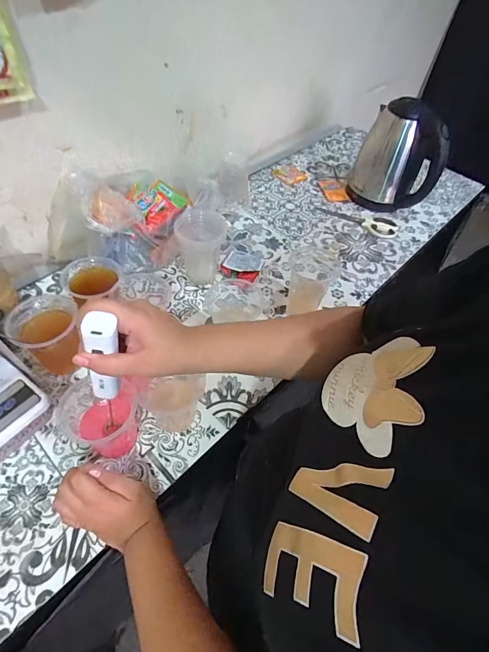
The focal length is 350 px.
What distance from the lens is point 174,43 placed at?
3.110ft

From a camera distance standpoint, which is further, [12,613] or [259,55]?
[259,55]

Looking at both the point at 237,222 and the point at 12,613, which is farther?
the point at 237,222

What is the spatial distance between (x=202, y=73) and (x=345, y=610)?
127.2 cm

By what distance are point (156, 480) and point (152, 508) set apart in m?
0.06

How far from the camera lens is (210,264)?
68.6cm

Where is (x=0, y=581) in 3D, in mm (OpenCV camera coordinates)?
(-273, 285, 391)

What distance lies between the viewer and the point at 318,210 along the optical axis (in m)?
0.88

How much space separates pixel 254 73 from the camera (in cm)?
104.9

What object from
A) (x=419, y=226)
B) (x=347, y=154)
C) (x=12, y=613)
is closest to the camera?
(x=12, y=613)

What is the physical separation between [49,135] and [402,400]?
0.64m

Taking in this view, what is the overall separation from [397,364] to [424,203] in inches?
33.10

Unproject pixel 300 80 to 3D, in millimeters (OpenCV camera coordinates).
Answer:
(183, -802, 1145)

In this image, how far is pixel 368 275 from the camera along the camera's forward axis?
0.74 metres

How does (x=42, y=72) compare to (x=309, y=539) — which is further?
(x=42, y=72)

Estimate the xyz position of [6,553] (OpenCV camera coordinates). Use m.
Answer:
(-0.276, 0.265, 0.407)

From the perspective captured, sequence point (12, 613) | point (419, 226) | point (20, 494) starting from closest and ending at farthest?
point (12, 613), point (20, 494), point (419, 226)

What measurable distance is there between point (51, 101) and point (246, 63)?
595mm

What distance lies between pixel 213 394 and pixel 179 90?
1.04 m

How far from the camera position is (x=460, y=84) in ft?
3.69

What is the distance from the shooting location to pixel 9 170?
0.55 m

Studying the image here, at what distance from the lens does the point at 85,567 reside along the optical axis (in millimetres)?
407

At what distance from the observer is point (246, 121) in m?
1.30
